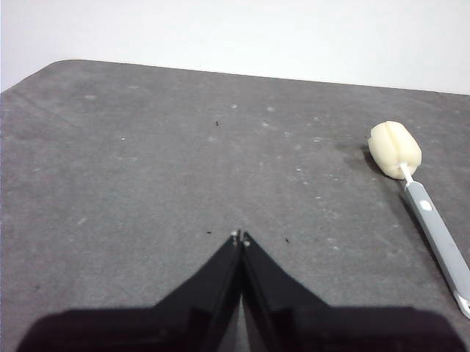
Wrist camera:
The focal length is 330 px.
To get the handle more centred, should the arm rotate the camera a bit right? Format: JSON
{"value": "yes"}

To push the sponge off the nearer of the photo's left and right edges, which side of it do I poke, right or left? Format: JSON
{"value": "left"}

